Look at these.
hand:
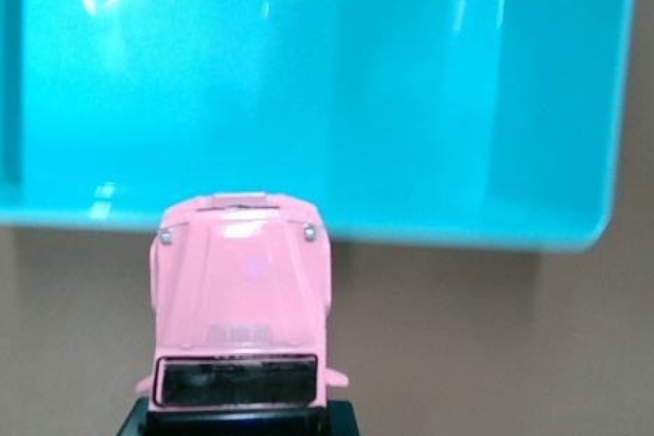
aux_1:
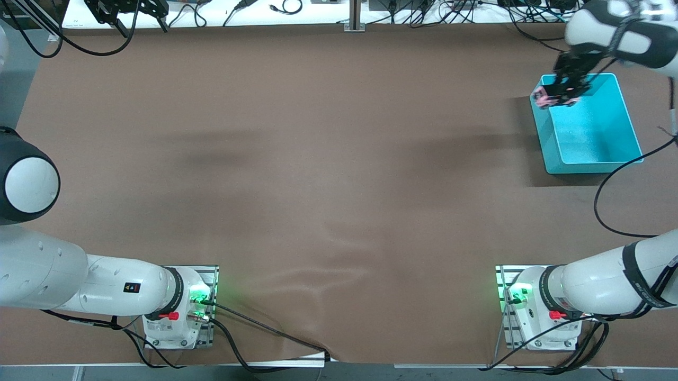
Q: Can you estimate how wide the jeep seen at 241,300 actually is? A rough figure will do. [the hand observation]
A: approx. 52 millimeters
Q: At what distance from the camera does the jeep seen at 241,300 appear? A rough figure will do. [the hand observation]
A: approx. 157 millimeters
